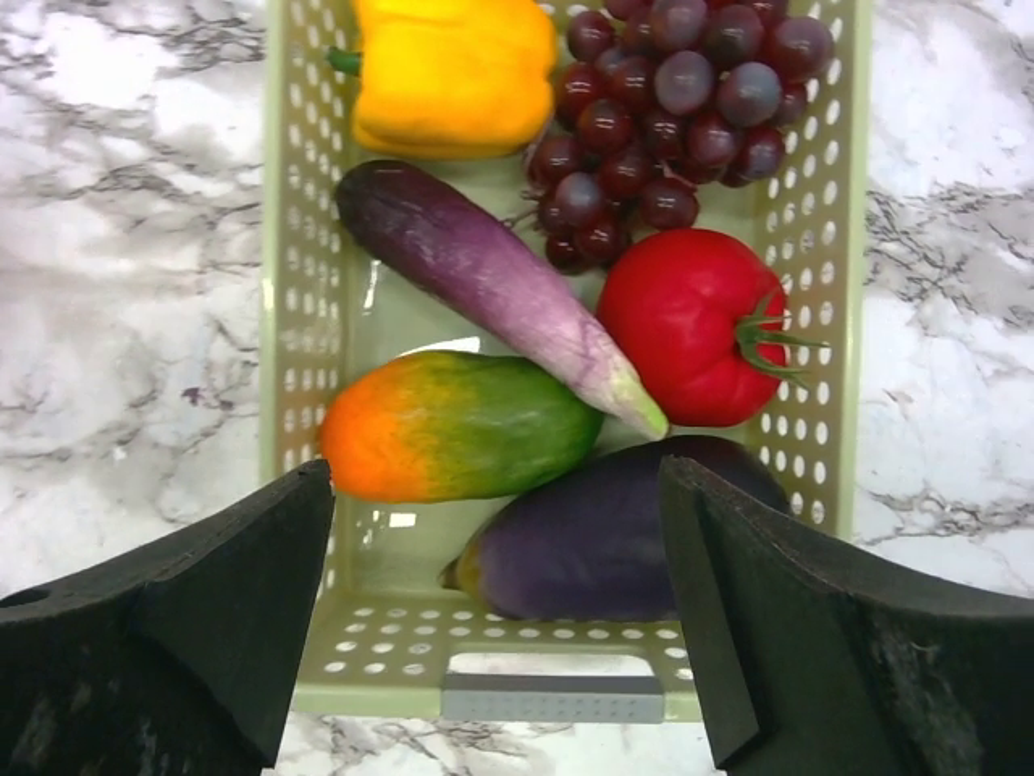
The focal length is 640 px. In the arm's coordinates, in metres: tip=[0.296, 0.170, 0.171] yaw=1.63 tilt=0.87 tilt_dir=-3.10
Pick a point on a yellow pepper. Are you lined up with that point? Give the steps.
Yellow pepper: pixel (458, 71)
Where the gripper would land if it went straight down: (505, 444)
Offset right in the image: about -0.015 m
Offset up in the image: about 0.139 m
Image right, in the arm's axes = (cos(yaw), sin(yaw)) = (cos(1.63), sin(1.63)) = (-0.059, 0.998)
Image up, in the arm's axes = (-sin(yaw), cos(yaw)) = (-0.998, -0.059)
Move = offset right * image right + offset up * image up = -0.015 * (-0.059, 0.998) + 0.139 * (-0.998, -0.059) = (-0.138, -0.023) m
Goal = tip + move = (0.296, 0.170) + (-0.138, -0.023) = (0.158, 0.147) m
Distance to move = sqrt((-0.138)^2 + (-0.023)^2) = 0.140 m
Lined up (within 0.02 m)? 0.140 >= 0.02, so no
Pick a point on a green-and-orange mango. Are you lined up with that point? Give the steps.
Green-and-orange mango: pixel (440, 424)
Where the gripper would land if it went straight down: (505, 444)
Offset right in the image: about -0.026 m
Offset up in the image: about 0.009 m
Image right, in the arm's axes = (cos(yaw), sin(yaw)) = (cos(1.63), sin(1.63)) = (-0.059, 0.998)
Image up, in the arm's axes = (-sin(yaw), cos(yaw)) = (-0.998, -0.059)
Move = offset right * image right + offset up * image up = -0.026 * (-0.059, 0.998) + 0.009 * (-0.998, -0.059) = (-0.007, -0.026) m
Goal = tip + move = (0.296, 0.170) + (-0.007, -0.026) = (0.289, 0.144) m
Distance to move = sqrt((-0.007)^2 + (-0.026)^2) = 0.027 m
Lined up (within 0.02 m)? 0.027 >= 0.02, so no
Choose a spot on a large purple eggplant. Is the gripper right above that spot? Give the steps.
Large purple eggplant: pixel (572, 550)
Where the gripper would land if it went straight down: (505, 444)
Offset right in the image: about 0.026 m
Offset up in the image: about -0.043 m
Image right, in the arm's axes = (cos(yaw), sin(yaw)) = (cos(1.63), sin(1.63)) = (-0.059, 0.998)
Image up, in the arm's axes = (-sin(yaw), cos(yaw)) = (-0.998, -0.059)
Move = offset right * image right + offset up * image up = 0.026 * (-0.059, 0.998) + (-0.043) * (-0.998, -0.059) = (0.041, 0.028) m
Goal = tip + move = (0.296, 0.170) + (0.041, 0.028) = (0.337, 0.198) m
Distance to move = sqrt(0.041^2 + 0.028^2) = 0.050 m
Lined up (within 0.02 m)? 0.050 >= 0.02, so no
